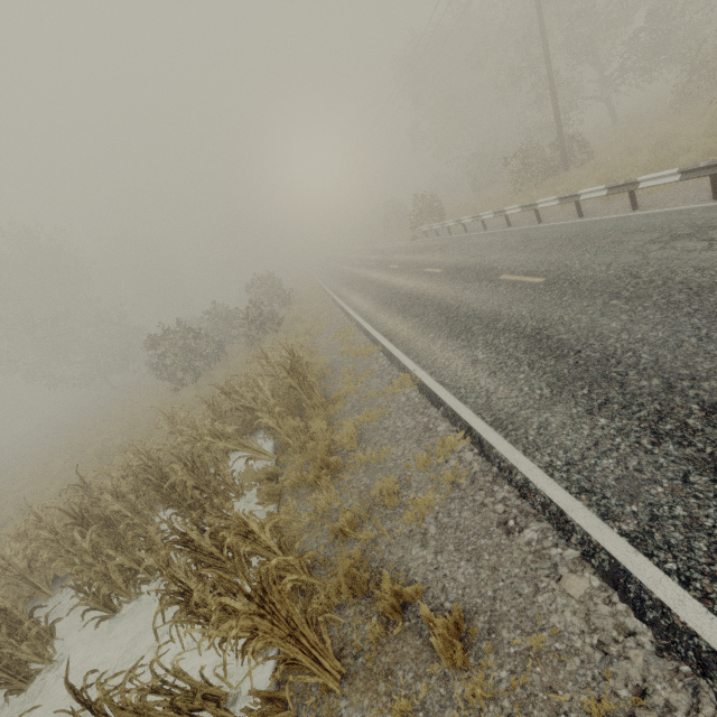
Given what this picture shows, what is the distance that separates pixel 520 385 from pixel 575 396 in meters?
0.86

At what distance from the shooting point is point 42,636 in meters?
6.44

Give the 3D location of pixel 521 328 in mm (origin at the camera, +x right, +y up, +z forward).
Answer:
(3133, 571, 6891)

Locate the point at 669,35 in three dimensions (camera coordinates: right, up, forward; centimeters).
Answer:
(1637, 1702, 1888)

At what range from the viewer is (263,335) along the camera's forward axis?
21156mm

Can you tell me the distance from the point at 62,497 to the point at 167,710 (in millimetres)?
13253

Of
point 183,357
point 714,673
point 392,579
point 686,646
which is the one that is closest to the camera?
point 714,673

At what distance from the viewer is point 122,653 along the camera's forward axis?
5.95 m

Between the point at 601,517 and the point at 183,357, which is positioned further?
the point at 183,357

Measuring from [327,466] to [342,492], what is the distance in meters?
0.74

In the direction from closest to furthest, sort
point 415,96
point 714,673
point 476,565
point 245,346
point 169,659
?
1. point 714,673
2. point 476,565
3. point 169,659
4. point 245,346
5. point 415,96

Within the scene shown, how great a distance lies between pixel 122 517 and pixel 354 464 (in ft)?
17.5

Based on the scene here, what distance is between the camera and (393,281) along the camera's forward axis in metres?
16.6

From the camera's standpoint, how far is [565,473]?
388cm

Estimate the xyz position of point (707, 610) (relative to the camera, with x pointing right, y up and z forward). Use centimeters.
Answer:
(239, -173, 246)

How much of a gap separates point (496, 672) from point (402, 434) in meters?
3.66

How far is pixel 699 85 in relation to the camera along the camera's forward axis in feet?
57.0

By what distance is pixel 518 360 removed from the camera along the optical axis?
608 cm

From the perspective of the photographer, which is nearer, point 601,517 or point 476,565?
point 601,517

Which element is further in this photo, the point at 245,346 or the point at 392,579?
the point at 245,346

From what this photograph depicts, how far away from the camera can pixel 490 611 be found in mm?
3260
